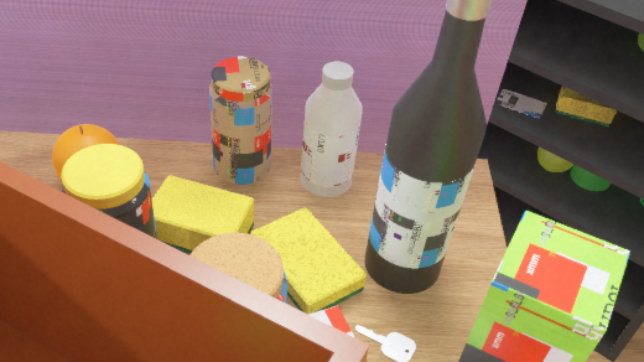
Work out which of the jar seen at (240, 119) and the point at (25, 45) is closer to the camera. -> Comparing how far the jar seen at (240, 119) and the point at (25, 45) are from the camera, the nearer is the jar seen at (240, 119).
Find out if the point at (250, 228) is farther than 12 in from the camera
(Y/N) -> Y
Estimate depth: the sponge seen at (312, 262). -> The sponge seen at (312, 262) appears at a camera distance of 26.0 in.
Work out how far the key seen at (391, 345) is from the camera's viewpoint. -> The distance from the camera to the key seen at (391, 345) is 24.6 in.
